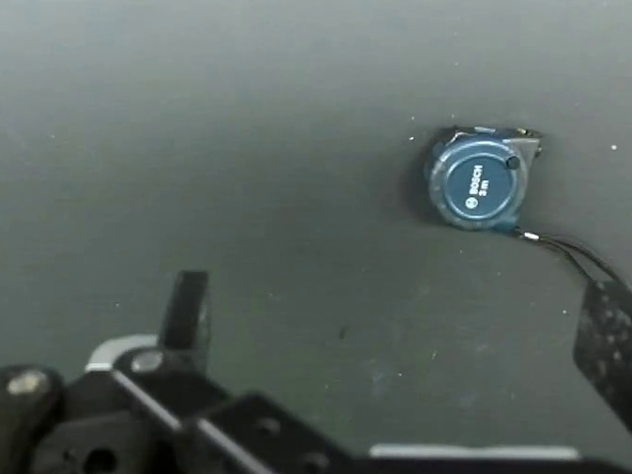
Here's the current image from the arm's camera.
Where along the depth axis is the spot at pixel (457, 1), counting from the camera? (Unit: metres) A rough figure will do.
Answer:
around 0.41 m
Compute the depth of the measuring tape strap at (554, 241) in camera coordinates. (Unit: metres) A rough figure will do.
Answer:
around 0.46 m
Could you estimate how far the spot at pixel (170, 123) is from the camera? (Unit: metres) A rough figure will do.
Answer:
around 0.44 m
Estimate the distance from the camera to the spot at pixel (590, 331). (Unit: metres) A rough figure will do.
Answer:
around 0.16 m
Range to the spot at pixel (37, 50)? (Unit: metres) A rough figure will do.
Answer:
around 0.43 m
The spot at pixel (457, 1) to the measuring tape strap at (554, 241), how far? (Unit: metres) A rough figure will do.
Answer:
around 0.17 m
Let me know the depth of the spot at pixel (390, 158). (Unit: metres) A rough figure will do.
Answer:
around 0.44 m
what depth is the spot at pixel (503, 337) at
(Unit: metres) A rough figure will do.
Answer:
around 0.49 m
